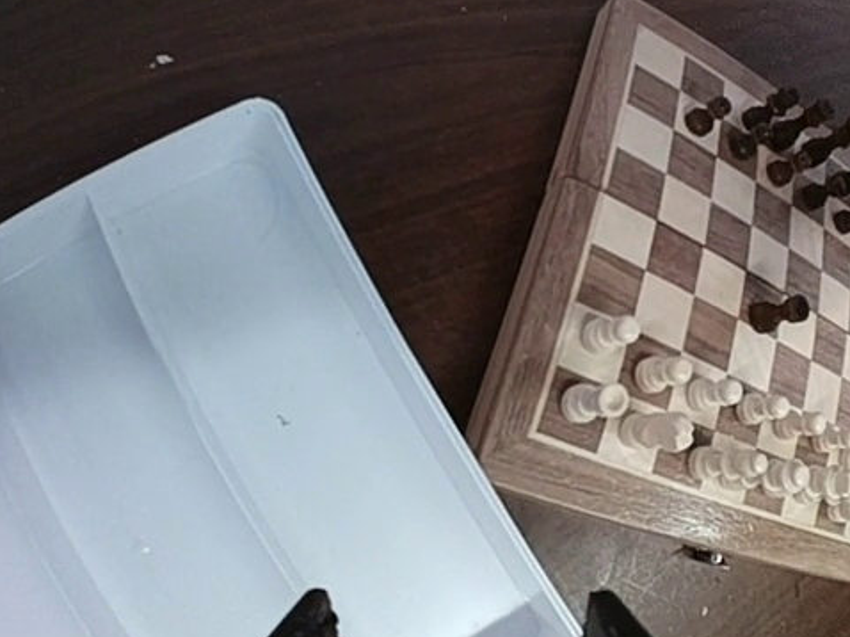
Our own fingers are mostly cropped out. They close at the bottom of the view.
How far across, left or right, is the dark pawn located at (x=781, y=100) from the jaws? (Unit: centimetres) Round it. My estimate is 18 centimetres to the right.
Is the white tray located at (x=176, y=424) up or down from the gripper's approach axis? It's down in the gripper's frame.
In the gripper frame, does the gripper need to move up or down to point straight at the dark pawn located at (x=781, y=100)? It's up.
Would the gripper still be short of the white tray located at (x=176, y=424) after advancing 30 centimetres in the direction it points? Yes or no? No.
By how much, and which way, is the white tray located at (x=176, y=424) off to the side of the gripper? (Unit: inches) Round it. That's 5 inches to the left.
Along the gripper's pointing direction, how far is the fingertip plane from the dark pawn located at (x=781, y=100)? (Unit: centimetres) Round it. Roughly 25 centimetres ahead of the tips.
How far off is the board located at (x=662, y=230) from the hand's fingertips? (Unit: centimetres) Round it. That's about 23 centimetres.
